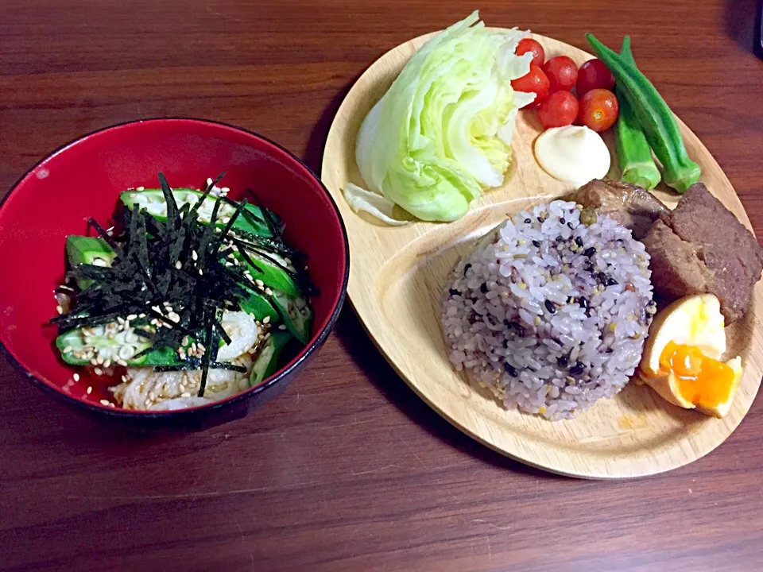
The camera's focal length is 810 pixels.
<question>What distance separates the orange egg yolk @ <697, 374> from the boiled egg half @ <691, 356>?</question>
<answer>~0.4 inches</answer>
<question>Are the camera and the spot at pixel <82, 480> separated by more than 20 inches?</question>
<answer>No.</answer>
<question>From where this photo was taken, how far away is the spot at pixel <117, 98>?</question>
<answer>That's 16.2 inches.</answer>
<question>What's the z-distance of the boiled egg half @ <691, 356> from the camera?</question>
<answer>Somewhere near 14.5 inches.</answer>
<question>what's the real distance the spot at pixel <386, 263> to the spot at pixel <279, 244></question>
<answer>Looks like 2.4 inches.</answer>
